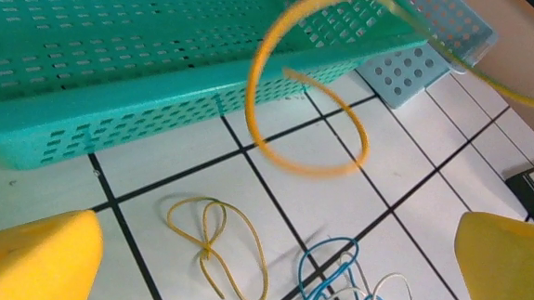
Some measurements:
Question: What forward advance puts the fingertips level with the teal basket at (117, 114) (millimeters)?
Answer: approximately 46 millimeters

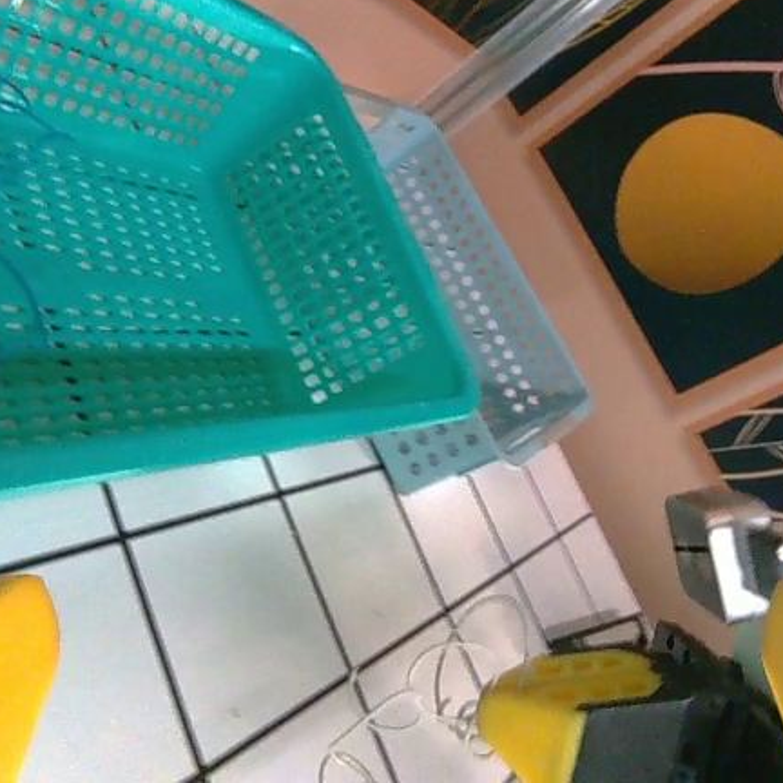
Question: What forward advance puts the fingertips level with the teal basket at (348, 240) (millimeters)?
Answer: approximately 346 millimeters

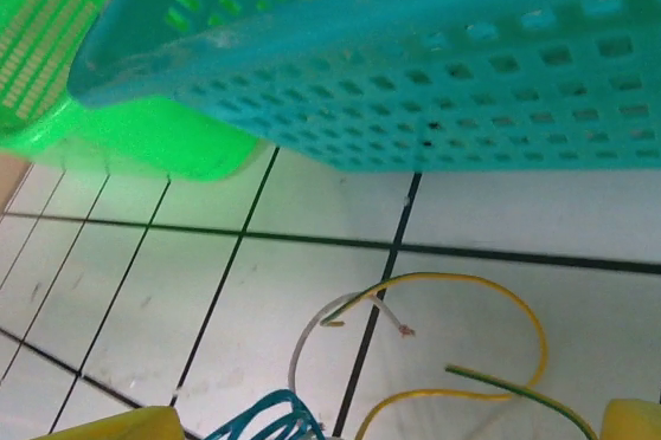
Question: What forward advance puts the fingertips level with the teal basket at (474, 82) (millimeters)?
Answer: approximately 46 millimeters

